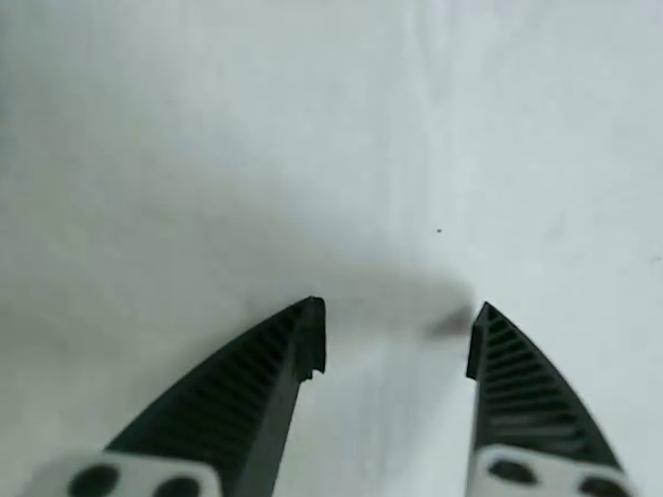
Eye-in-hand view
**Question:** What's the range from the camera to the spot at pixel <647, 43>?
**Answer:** 11.6 cm.

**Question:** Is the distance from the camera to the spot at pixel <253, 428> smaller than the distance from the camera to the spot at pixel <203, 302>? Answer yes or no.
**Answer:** Yes.

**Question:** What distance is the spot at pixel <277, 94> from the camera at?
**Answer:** 11.4 cm.

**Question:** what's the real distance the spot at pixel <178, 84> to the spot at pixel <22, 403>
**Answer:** 8.5 cm.

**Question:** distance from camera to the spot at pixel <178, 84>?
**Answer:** 11.3 cm.

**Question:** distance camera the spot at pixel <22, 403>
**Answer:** 12.6 cm.

